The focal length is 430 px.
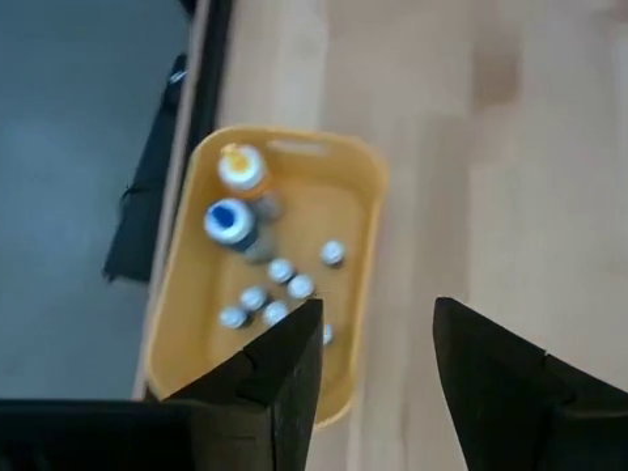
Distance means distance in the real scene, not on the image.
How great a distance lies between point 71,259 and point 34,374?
0.33 meters

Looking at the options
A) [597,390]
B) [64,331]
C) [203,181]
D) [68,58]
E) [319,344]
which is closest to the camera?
[597,390]

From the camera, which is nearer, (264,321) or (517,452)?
(517,452)

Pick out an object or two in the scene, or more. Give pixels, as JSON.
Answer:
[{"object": "bin", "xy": [357, 283]}]

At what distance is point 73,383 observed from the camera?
1198 millimetres

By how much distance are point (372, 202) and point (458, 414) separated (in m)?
0.26

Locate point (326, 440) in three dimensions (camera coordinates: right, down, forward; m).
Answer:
(0.011, 0.165, 0.338)

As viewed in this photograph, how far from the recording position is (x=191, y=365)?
0.32 meters

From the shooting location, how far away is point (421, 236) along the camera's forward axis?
36.9cm

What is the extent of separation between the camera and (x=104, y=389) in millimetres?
1184

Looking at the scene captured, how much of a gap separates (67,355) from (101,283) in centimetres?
21.5

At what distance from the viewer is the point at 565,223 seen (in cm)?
35.8

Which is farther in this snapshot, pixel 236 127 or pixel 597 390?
pixel 236 127

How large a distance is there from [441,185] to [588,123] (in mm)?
152

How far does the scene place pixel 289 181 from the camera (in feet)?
1.25

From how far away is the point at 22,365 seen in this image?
122.7 centimetres

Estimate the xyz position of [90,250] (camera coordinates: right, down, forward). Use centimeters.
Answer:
(-65.7, 4.5, 129.1)

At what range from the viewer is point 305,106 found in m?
0.41
